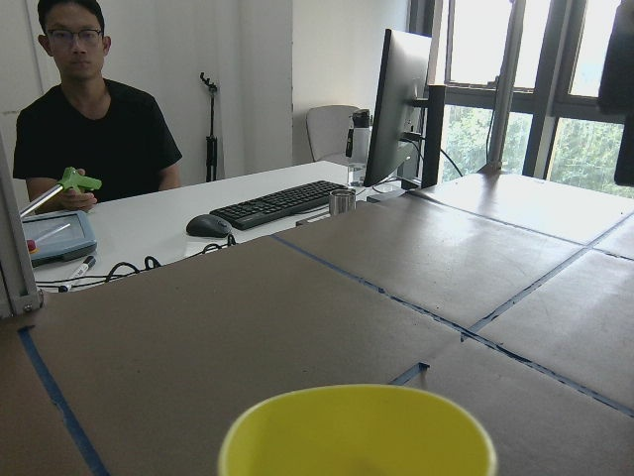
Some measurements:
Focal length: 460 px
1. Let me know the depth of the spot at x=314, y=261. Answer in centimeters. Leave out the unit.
73.6
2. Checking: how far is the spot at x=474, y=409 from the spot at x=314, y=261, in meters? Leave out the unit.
0.359
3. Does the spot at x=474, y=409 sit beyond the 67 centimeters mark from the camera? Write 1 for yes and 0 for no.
0
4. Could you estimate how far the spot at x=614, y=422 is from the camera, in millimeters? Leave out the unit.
423
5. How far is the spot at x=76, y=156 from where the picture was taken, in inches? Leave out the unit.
55.1
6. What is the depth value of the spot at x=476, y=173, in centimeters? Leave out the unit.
129.7
